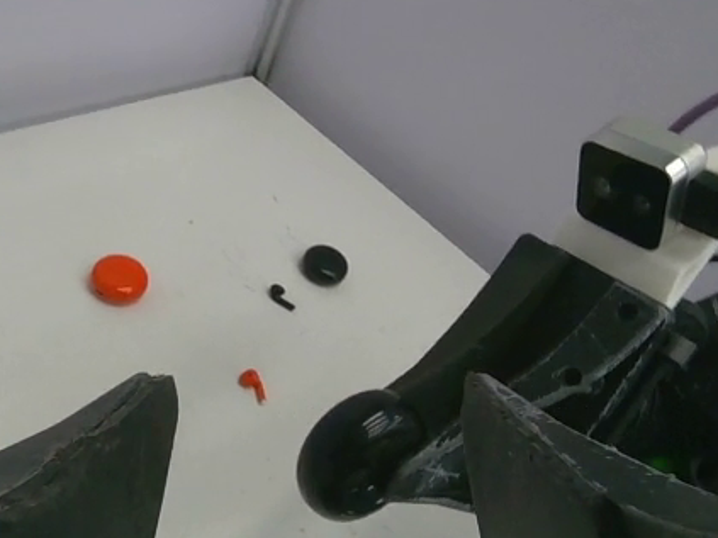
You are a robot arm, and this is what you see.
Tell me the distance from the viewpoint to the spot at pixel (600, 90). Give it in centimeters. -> The camera is 73cm from the spot at pixel (600, 90).
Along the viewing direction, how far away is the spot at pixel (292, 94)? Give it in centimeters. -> I'd estimate 96cm.
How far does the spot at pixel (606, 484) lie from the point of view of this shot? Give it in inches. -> Roughly 3in.
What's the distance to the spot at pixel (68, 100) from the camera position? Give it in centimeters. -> The camera is 73cm from the spot at pixel (68, 100).
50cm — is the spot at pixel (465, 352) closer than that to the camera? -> Yes.
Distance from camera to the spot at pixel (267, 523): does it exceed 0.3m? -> Yes.
